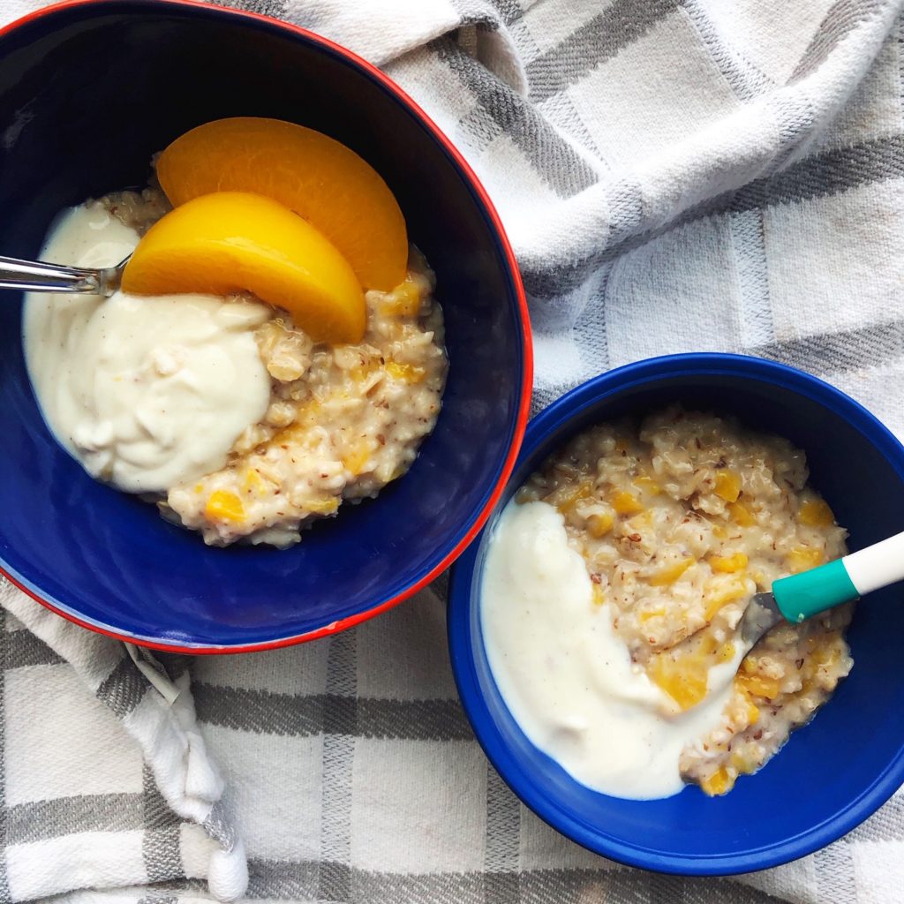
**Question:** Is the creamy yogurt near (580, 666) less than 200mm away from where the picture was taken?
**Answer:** No

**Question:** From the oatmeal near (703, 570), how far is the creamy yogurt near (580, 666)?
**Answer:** Best guess: 42mm.

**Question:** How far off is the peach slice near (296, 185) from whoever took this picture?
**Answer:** Maybe 373mm.

